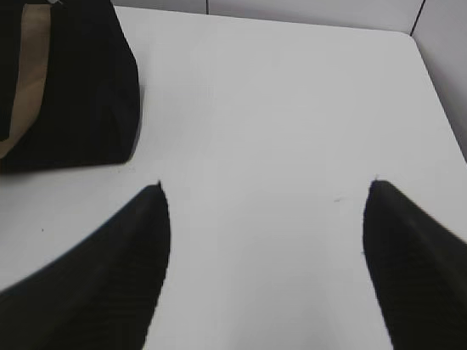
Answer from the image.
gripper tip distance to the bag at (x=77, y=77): 0.373 meters
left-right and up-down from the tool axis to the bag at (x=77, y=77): 0.189 meters to the left and 0.054 meters down
